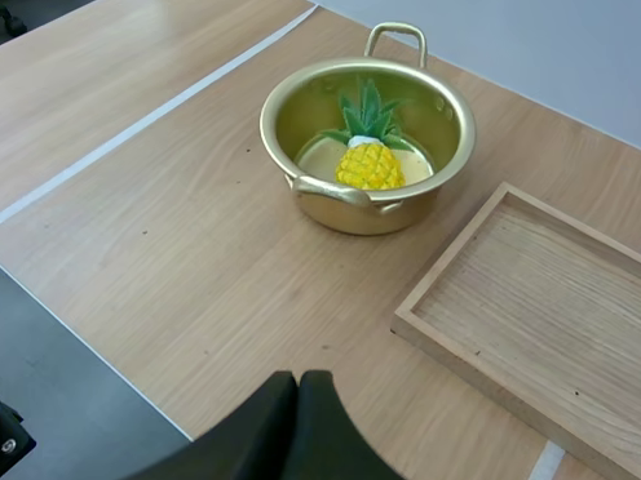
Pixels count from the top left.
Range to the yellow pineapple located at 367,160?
380 mm

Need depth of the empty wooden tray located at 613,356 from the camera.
330 mm

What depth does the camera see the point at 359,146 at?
398 mm

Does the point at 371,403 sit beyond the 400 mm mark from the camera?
No

